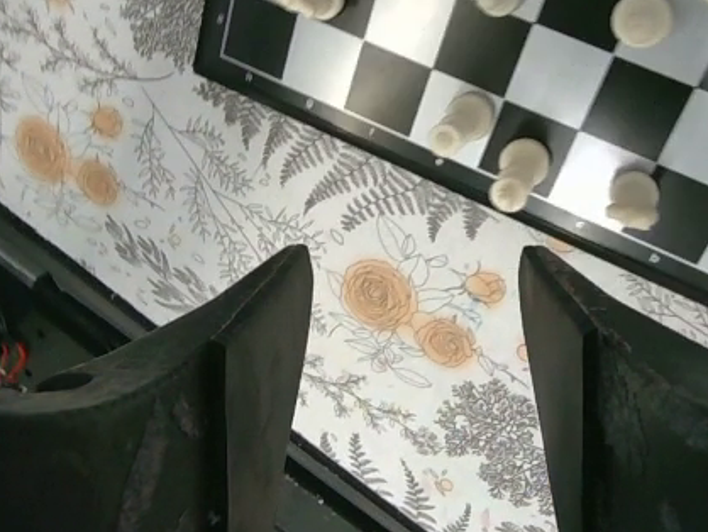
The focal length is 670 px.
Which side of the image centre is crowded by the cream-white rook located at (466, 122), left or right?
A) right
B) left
A
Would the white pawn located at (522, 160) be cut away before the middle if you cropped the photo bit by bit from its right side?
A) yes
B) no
A
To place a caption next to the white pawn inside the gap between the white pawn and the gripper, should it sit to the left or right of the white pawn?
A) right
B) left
B
